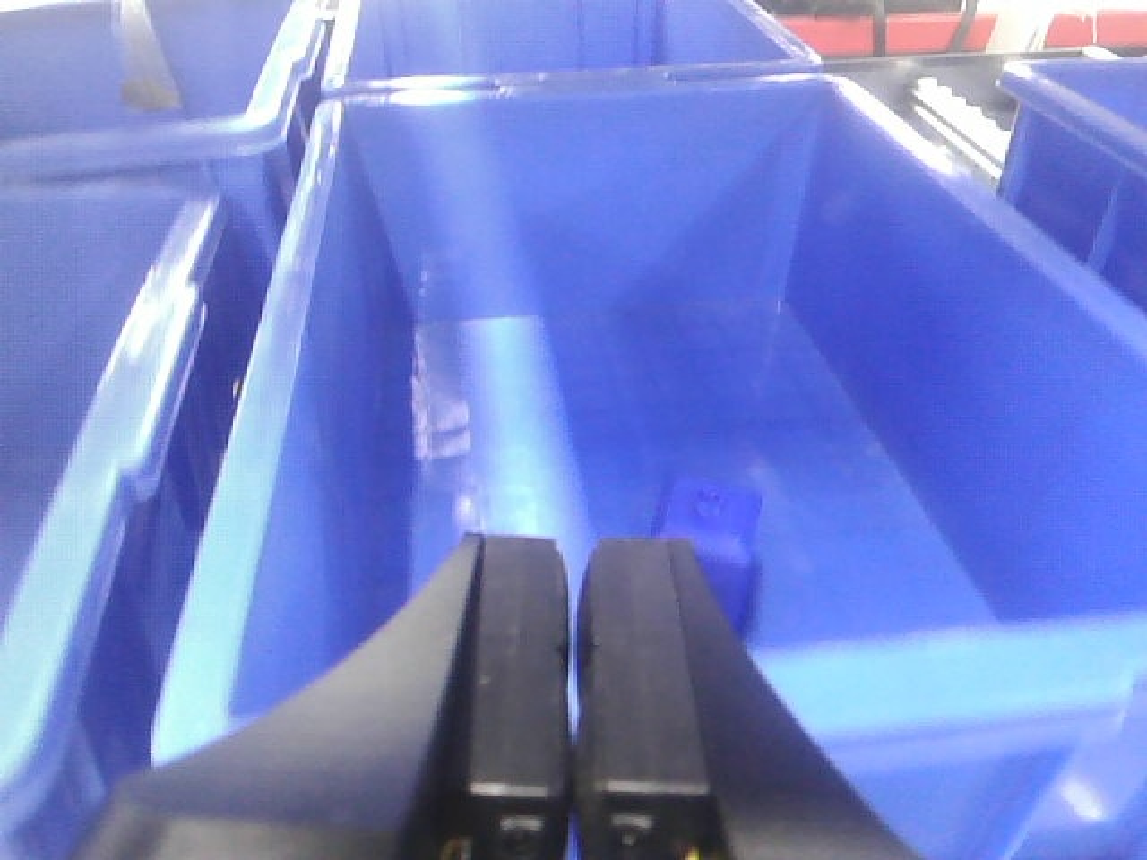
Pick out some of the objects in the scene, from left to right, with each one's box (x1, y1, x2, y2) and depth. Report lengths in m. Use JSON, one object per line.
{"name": "blue plastic bin", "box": [0, 181, 237, 860], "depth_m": 0.499}
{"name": "blue plastic bin", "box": [0, 0, 328, 301], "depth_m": 0.741}
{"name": "blue plastic bin", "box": [152, 72, 1147, 860], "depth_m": 0.666}
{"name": "blue plastic bin", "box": [1000, 59, 1147, 306], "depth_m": 0.558}

